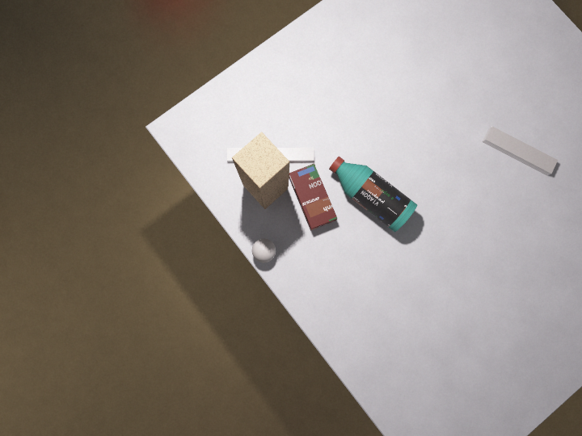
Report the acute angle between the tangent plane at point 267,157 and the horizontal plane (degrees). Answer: 0
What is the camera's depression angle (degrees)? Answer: 82
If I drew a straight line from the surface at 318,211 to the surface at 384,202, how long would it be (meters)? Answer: 0.12
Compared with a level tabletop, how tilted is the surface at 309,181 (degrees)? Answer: 0
